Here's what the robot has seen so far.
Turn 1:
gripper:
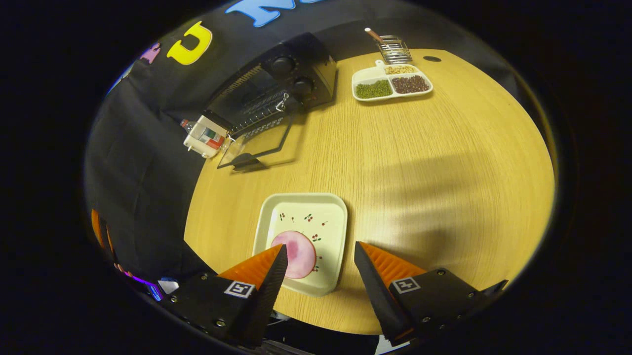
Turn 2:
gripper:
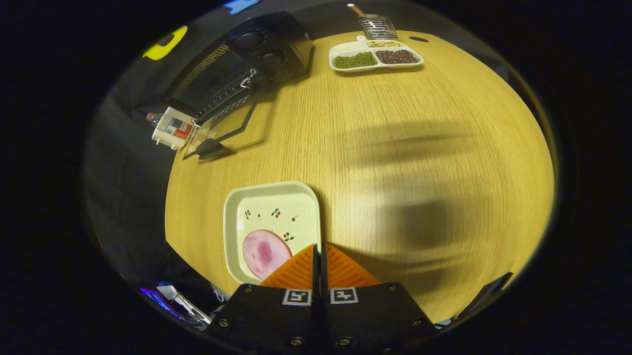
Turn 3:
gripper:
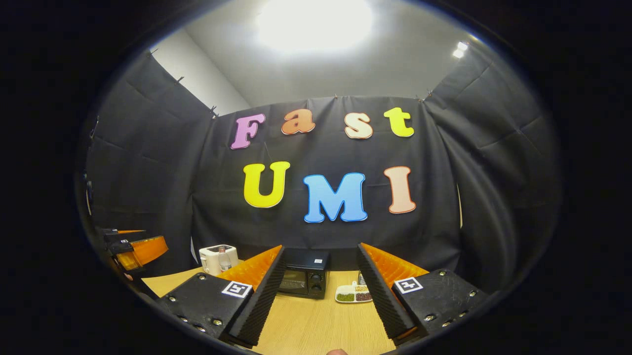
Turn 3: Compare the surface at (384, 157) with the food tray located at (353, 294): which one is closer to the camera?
The nearer one is the food tray located at (353, 294).

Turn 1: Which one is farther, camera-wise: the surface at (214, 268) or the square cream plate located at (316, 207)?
The surface at (214, 268), it's more distant.

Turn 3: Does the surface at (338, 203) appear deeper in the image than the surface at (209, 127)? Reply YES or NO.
NO

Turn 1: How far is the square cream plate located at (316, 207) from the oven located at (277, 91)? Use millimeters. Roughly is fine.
My estimate is 363 mm.

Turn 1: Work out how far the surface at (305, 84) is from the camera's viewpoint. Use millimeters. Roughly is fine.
236 mm.

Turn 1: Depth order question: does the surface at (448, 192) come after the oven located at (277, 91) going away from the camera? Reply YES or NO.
NO

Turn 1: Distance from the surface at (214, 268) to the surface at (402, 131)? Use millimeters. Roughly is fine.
Around 562 mm.

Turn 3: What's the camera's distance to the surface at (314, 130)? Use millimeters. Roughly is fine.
The camera is 1093 mm from the surface at (314, 130).

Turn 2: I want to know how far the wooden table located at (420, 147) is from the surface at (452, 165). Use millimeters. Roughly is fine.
Roughly 39 mm.

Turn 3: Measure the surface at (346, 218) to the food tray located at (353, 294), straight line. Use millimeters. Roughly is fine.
Estimated: 439 mm.

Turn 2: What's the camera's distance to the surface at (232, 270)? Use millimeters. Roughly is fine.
Around 171 mm.

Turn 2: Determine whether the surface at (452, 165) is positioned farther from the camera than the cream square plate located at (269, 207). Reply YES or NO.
NO

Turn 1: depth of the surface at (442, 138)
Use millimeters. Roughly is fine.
Around 161 mm.

